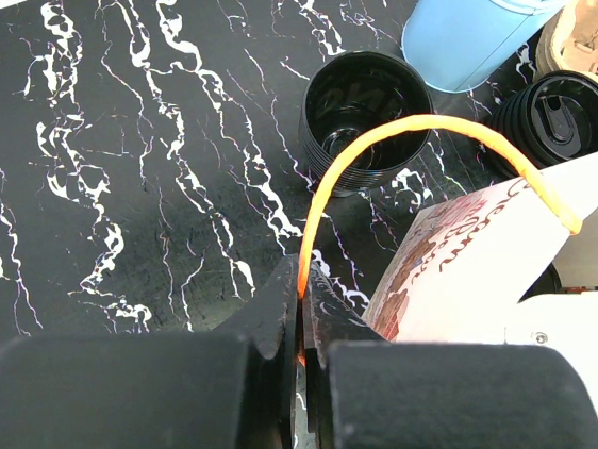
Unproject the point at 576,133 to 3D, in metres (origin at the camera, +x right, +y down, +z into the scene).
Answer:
(0.256, -0.084, 0.371)

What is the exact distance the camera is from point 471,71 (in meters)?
0.386

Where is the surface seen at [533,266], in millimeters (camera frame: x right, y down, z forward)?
(80, 14, 138)

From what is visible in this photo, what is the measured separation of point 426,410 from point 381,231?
375 mm

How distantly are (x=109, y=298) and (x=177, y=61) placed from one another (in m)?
0.240

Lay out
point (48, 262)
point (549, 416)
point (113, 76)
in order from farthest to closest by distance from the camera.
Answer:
point (113, 76) > point (48, 262) > point (549, 416)

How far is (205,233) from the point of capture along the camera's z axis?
1.300 ft

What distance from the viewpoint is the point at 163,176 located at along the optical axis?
40.1cm

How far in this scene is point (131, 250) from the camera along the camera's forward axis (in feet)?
1.279

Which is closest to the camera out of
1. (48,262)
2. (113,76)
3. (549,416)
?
(549,416)

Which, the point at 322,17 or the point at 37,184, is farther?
the point at 322,17

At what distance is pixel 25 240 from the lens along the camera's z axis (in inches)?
15.17

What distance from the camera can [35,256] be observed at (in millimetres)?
384

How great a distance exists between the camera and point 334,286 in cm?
11.3

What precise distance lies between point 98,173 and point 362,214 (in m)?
0.257

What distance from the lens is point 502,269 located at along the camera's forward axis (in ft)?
0.493

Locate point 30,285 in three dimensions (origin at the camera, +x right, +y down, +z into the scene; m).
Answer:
(-0.244, 0.056, 0.380)

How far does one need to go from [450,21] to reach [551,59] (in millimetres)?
114

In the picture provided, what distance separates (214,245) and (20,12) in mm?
306

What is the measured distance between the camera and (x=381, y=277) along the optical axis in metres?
0.400

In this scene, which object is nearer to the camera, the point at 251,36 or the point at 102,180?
the point at 102,180

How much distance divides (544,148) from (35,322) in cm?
47.5
